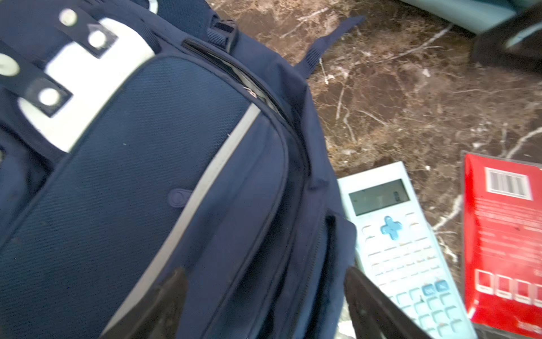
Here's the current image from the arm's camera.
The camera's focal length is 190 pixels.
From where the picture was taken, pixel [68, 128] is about 14.5 centimeters away.
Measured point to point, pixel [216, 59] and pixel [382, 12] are 25.0 centimeters apart.
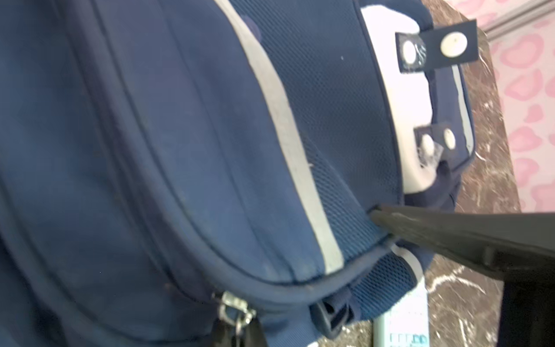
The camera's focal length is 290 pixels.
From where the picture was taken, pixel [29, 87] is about 6.7 centimeters away.
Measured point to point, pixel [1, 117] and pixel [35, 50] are 1.9 centimeters apart.
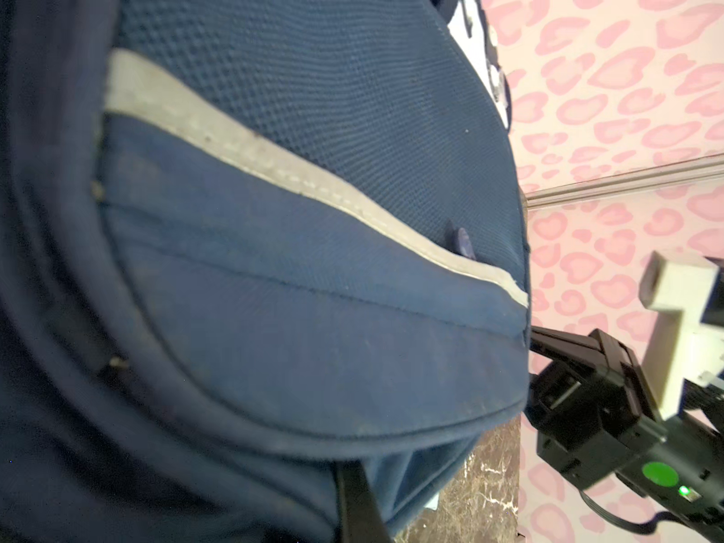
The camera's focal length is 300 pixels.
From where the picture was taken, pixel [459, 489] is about 45.0 centimeters away.
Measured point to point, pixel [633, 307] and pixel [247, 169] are 88.1 centimeters apart.
